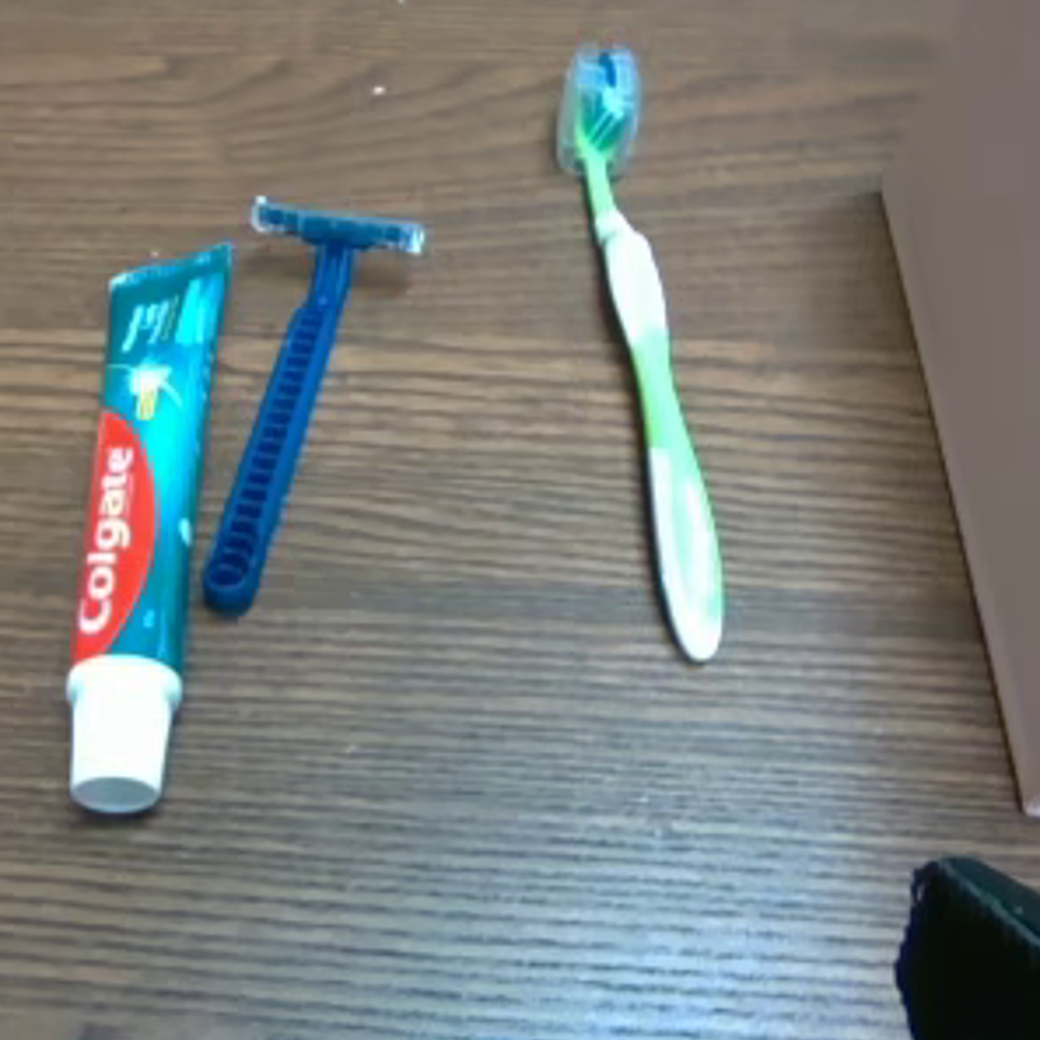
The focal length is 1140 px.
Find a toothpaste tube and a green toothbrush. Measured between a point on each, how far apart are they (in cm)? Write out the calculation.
Toothpaste tube: pixel (166, 299), depth ≈ 26.8 cm
Green toothbrush: pixel (604, 71), depth ≈ 31.3 cm
Gap across the image ≈ 13.3 cm
Depth gap = 31.3 − 26.8 = 4.5 cm
Straight-line distance = √(gap across the image² + depth gap²) = √(13.3² + 4.5²) = 14.0 cm
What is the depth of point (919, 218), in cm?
28.4
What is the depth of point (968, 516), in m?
0.243
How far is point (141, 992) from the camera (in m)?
0.190
